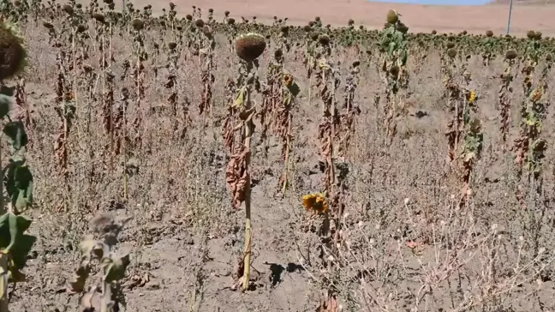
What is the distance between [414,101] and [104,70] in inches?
284

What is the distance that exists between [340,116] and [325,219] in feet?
11.9

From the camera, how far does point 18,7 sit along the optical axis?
15352mm

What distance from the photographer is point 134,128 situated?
6.33 meters

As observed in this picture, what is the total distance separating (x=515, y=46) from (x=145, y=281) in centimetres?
2163

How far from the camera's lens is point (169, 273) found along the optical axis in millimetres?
3969

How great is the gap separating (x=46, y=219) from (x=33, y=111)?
11.7ft

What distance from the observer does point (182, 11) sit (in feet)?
194

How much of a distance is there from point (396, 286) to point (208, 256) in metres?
1.49

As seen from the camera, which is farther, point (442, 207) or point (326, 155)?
point (442, 207)

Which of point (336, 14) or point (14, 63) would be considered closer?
point (14, 63)

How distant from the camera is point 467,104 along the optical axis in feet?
20.4

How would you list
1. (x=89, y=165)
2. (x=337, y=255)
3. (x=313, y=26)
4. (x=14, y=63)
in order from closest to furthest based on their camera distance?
(x=14, y=63) < (x=337, y=255) < (x=89, y=165) < (x=313, y=26)

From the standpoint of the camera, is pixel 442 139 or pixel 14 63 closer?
pixel 14 63

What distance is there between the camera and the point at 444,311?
3.51m

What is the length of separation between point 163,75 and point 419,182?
289 inches

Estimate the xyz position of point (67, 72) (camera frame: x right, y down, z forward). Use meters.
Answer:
(-2.88, -1.14, 7.61)

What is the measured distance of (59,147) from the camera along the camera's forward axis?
206 inches

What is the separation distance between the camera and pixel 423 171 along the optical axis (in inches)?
245

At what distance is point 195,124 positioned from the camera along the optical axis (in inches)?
333

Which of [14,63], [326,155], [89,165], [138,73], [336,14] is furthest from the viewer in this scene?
[336,14]

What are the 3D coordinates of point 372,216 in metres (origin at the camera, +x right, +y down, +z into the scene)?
(0.81, 0.51, 4.73)

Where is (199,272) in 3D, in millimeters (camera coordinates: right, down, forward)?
(-463, 694, 3316)
